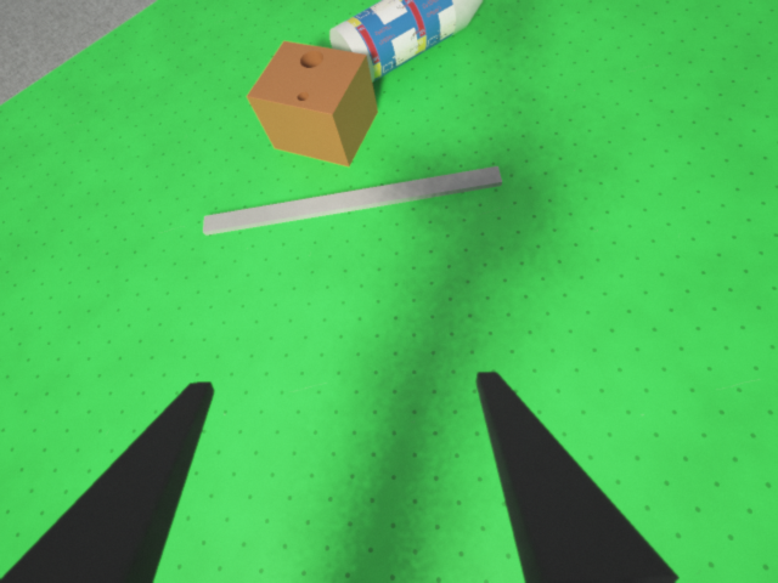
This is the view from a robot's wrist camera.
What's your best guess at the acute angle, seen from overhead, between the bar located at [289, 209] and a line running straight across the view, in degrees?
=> 6°
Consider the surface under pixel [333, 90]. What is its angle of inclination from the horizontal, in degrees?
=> 0°
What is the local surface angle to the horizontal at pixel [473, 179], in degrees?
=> 1°
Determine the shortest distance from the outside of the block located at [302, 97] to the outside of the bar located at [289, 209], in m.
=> 0.03 metres
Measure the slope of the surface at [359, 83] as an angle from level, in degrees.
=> 89°
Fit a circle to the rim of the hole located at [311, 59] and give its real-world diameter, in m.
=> 0.02 metres
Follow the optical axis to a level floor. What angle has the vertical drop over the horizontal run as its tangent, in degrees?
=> 65°
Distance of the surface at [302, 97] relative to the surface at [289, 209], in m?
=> 0.10 metres
